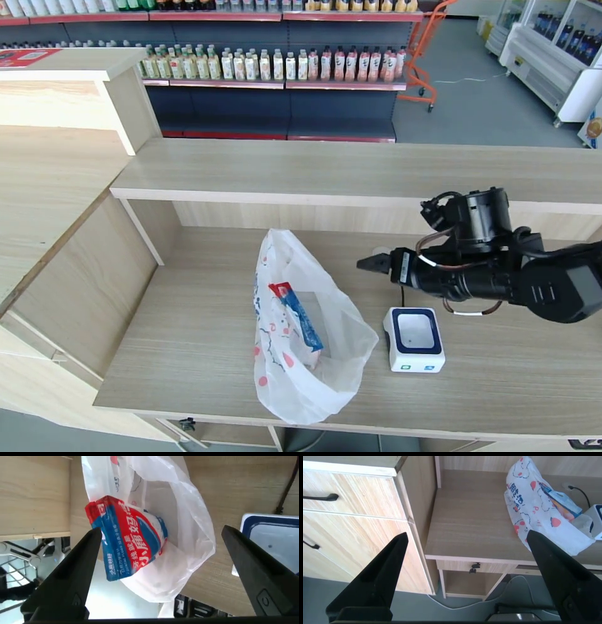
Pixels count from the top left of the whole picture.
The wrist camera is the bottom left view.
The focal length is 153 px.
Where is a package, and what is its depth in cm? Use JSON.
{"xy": [131, 549], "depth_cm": 26.8}
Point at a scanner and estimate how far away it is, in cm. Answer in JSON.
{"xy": [270, 549], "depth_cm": 20.9}
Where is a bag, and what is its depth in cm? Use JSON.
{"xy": [191, 511], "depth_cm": 28.0}
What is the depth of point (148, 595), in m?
0.29
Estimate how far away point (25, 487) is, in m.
0.46
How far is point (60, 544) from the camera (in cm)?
164.5
